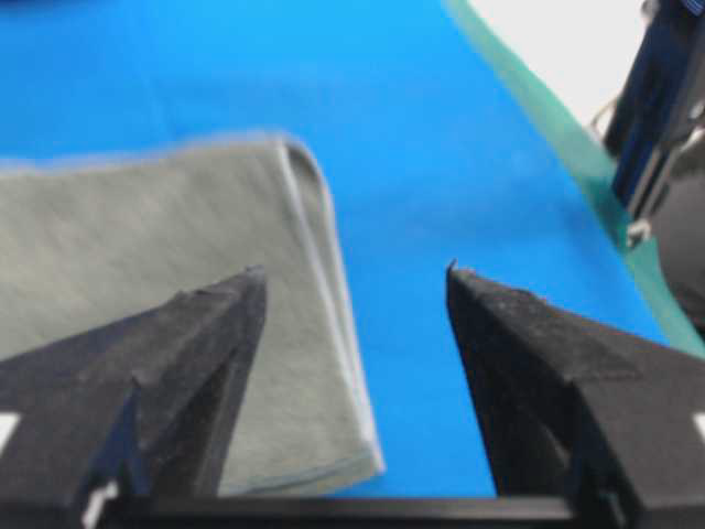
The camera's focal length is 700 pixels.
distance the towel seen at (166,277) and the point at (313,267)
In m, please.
roughly 0.083 m

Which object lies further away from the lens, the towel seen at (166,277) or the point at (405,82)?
I think the point at (405,82).

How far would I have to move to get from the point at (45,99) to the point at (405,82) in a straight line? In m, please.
The distance is about 0.259 m.

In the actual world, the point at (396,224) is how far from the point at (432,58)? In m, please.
0.157 m

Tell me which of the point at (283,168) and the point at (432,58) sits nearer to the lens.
The nearer one is the point at (283,168).

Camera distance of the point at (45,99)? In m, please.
The camera is 0.500 m from the point at (45,99).

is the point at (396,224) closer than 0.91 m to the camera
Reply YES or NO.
YES

